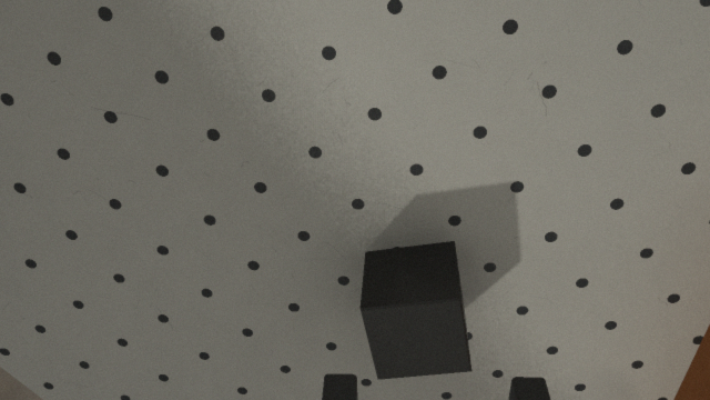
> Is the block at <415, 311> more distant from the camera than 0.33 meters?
No
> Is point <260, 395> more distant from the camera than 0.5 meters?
No
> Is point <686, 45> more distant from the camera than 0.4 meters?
No
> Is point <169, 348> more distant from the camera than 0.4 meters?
No
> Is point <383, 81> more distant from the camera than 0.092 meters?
Yes
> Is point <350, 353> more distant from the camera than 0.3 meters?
No
